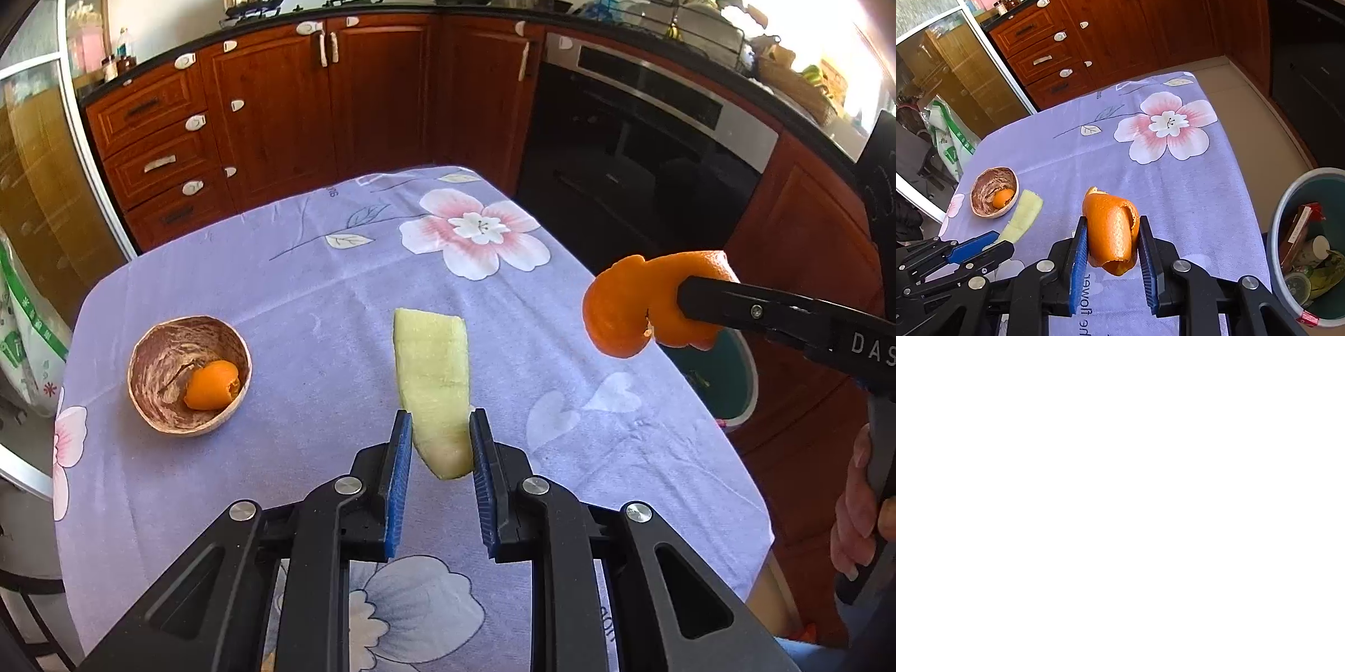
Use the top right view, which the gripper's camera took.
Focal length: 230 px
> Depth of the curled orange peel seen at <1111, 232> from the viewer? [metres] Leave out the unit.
0.102
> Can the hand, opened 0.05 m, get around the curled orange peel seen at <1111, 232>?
Yes
